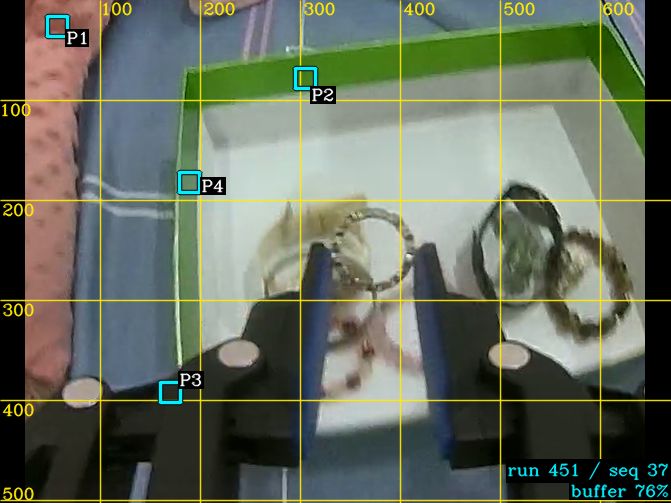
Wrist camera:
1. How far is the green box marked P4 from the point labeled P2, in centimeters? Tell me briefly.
approx 9.5 cm
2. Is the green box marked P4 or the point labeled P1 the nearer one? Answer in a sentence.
The green box marked P4 is closer to the camera.
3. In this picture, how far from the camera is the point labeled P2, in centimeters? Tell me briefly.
Estimated at 29.6 cm.
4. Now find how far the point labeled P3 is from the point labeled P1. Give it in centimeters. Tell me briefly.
35.9 cm or so.
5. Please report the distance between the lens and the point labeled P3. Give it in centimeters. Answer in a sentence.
The depth is 7.7 cm.
